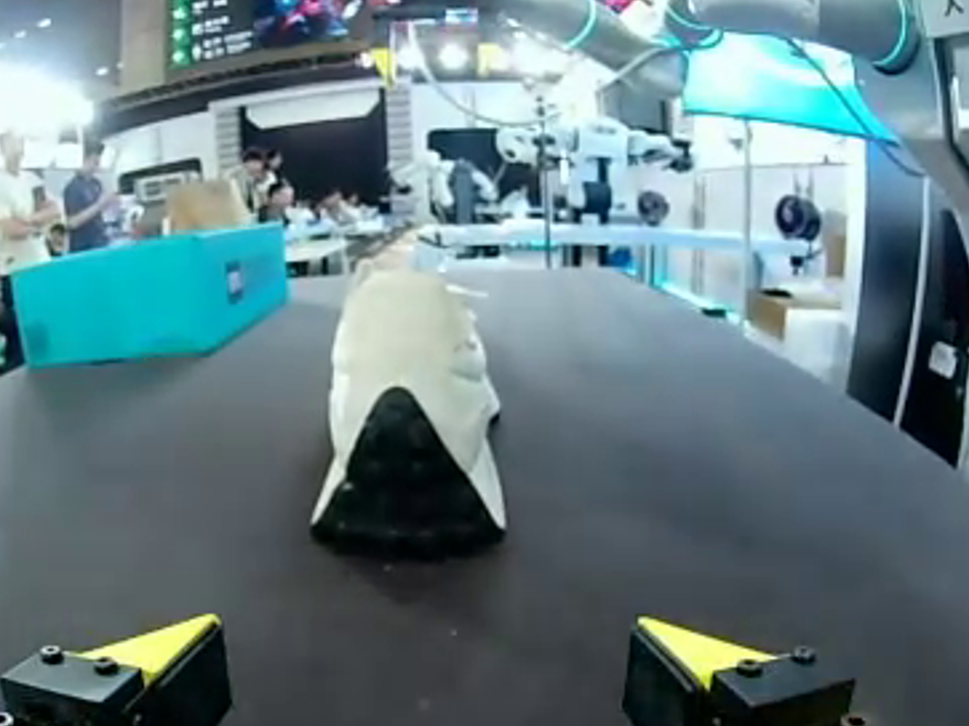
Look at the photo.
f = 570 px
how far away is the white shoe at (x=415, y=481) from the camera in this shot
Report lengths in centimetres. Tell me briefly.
23.7 centimetres, roughly.
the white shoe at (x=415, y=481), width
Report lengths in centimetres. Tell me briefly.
7.1 centimetres
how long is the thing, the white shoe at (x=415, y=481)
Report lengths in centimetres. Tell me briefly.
12.2 centimetres, roughly.
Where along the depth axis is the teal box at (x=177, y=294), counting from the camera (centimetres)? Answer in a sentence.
It's about 59.7 centimetres away.
